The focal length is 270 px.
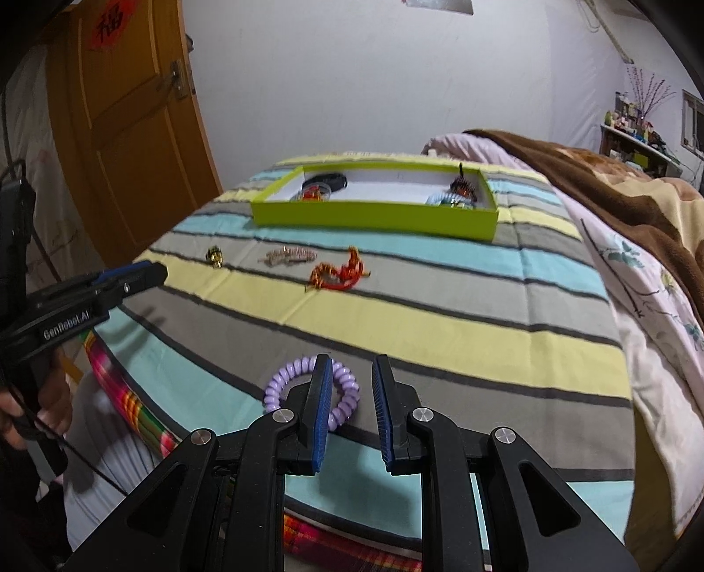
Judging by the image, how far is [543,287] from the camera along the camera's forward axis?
185 millimetres

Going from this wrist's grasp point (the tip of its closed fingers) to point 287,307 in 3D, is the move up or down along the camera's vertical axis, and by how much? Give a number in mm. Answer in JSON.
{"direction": "up", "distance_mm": 27}

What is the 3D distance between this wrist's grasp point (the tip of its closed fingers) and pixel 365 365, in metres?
0.032

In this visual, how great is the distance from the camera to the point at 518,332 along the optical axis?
160mm

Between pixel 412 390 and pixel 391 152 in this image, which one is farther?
pixel 391 152

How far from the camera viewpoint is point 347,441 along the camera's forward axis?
0.409ft

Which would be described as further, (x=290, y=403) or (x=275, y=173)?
(x=275, y=173)

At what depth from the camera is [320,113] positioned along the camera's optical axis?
3.695 feet

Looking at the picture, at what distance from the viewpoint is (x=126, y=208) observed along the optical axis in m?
0.998

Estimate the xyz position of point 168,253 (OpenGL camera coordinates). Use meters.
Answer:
(-0.251, 0.057, -0.310)

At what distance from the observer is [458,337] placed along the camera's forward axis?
0.167 meters

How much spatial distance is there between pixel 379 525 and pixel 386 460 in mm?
59

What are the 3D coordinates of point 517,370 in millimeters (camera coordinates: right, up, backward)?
(103, -46, -140)

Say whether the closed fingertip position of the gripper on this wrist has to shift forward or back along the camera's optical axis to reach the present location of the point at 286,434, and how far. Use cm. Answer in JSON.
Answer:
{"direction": "back", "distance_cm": 5.7}

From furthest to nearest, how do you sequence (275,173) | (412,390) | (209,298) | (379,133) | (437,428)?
(379,133)
(275,173)
(209,298)
(412,390)
(437,428)

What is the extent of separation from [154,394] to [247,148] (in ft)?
4.597

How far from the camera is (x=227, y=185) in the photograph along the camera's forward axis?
4.323 ft

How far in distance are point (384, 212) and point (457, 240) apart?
77 millimetres

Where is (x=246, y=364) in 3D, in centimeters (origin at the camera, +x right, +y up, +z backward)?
(-6.9, -4.6, -16.7)

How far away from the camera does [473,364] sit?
0.150 m

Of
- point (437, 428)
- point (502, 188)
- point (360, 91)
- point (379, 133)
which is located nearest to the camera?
point (437, 428)

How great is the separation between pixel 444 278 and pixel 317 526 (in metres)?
0.194

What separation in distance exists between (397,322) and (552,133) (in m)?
2.015

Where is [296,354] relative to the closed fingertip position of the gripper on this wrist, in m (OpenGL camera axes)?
(-0.036, -0.002, -0.041)

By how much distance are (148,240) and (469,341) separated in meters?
1.555

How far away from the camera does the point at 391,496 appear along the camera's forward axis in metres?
0.099
